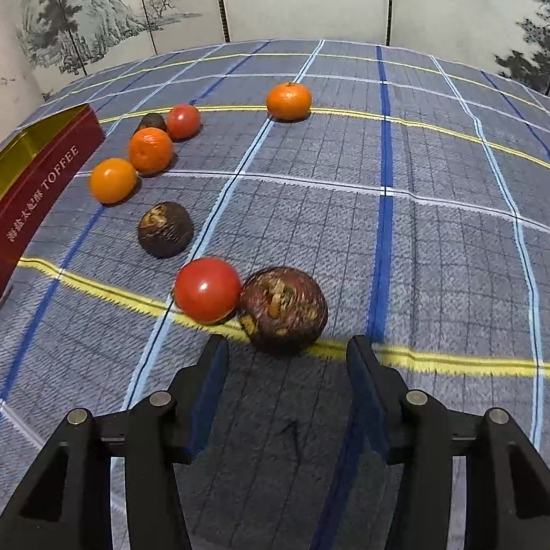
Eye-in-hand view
As the crow flies, the dark round fruit @ <282, 305> to the dark wrinkled fruit @ <152, 120> is 20.9 centimetres.
Side to side, the width of the dark round fruit @ <282, 305> is about 3.7 centimetres.
Of the dark wrinkled fruit @ <152, 120> and the dark round fruit @ <282, 305>, the camera is farther from the dark wrinkled fruit.
